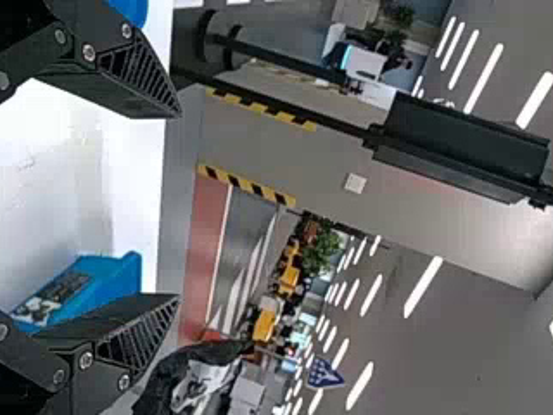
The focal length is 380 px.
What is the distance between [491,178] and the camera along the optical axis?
153.6 centimetres

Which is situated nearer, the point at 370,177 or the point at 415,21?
the point at 370,177

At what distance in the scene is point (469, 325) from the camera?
3.352 meters

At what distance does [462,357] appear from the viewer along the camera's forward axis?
3.259 metres

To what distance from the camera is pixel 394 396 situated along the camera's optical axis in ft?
14.856

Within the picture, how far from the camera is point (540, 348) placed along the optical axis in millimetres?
2288

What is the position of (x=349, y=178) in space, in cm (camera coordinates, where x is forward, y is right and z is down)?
(256.1, 51.3, -19.8)

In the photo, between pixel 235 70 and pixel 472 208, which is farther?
pixel 235 70

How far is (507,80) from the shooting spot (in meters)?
4.689

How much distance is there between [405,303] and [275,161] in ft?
12.815

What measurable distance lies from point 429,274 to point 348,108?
3076mm

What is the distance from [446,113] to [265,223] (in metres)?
5.454

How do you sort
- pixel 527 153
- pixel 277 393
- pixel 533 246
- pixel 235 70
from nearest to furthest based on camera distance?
pixel 527 153, pixel 533 246, pixel 235 70, pixel 277 393

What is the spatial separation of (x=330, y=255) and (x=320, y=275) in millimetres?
741

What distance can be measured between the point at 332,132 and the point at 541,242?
1.597m

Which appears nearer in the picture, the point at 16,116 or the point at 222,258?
the point at 16,116

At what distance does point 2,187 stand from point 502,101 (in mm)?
5453

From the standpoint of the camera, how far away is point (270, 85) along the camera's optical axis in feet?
8.977

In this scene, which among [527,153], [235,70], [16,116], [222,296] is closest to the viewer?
[16,116]

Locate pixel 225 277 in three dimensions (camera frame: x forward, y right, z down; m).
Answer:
(5.389, -0.706, 0.993)

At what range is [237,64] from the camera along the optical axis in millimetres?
2932

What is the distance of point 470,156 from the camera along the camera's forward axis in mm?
1561

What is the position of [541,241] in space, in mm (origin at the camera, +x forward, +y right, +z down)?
(2349, 1783, 228)
